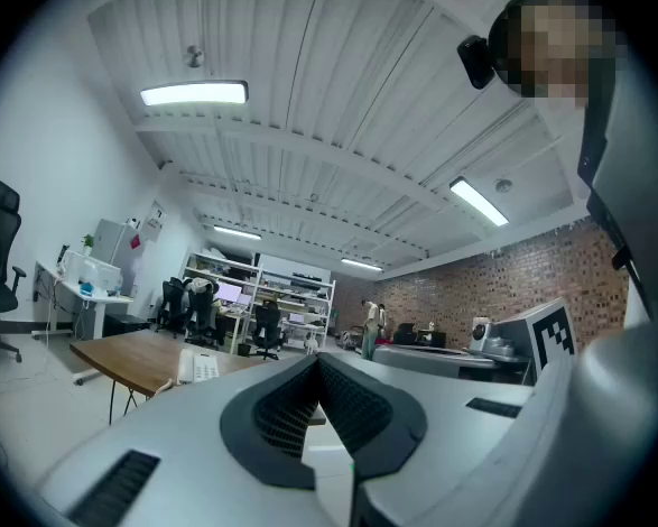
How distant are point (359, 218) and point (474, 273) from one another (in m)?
2.379

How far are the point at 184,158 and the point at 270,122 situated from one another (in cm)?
174.4

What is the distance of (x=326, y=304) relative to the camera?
15.167ft

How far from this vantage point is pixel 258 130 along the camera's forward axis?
151.1cm

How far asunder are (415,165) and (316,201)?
64.66 inches

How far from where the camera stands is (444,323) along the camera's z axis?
286.3 cm

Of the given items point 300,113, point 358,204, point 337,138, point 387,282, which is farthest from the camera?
point 387,282

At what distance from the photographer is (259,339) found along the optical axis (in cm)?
253.9

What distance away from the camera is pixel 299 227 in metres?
3.864

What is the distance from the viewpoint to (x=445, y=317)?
288.4 cm

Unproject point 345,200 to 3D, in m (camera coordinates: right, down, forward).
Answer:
(0.282, -1.047, 2.699)

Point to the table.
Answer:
[131,354]

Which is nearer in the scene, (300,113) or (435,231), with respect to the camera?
(300,113)

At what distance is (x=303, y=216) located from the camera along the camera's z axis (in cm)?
310.1

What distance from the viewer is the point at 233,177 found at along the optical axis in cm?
240.9

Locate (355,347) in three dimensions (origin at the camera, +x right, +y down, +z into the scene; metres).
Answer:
(0.891, 2.711, 5.135)

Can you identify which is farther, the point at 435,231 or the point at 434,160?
the point at 435,231

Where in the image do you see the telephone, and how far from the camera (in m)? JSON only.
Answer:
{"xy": [198, 367], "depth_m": 0.485}

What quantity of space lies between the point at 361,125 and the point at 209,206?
3719 mm
